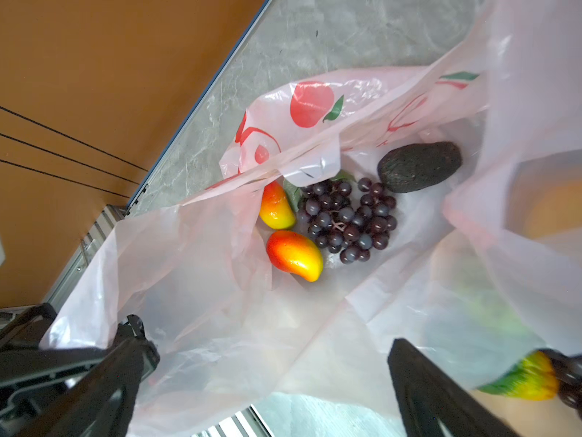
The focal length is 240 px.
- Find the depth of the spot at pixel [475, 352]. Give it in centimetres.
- I'd say 20.0 centimetres.
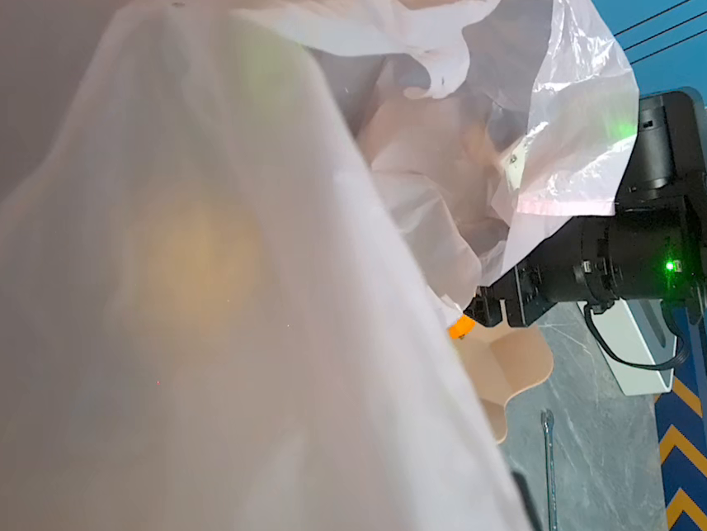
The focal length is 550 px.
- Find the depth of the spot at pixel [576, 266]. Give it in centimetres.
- I'd say 34.9 centimetres.
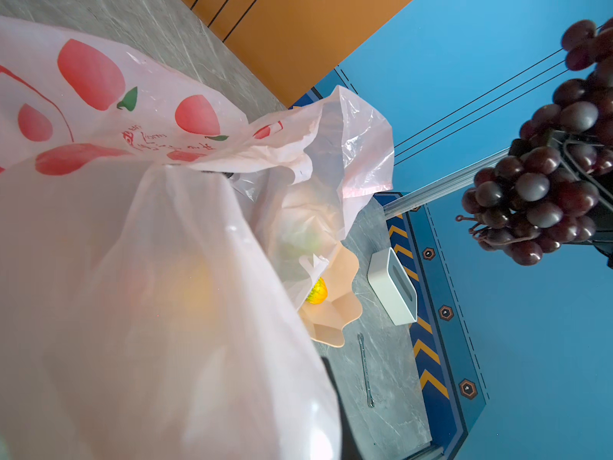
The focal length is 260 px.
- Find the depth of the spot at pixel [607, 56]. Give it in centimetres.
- I'd say 15.5 centimetres.
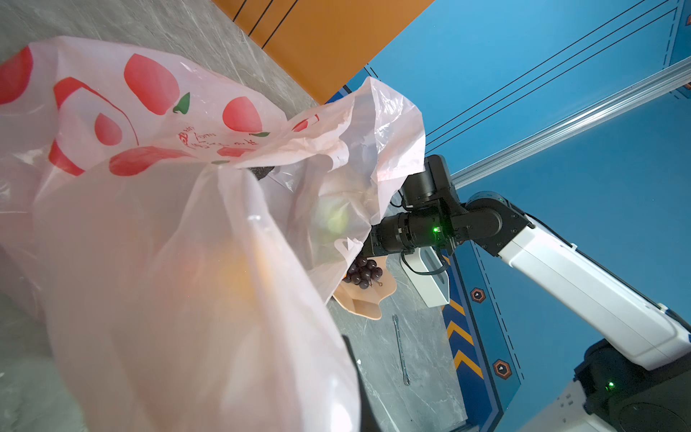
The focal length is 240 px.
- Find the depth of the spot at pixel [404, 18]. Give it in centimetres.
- I'd say 54.3 centimetres.
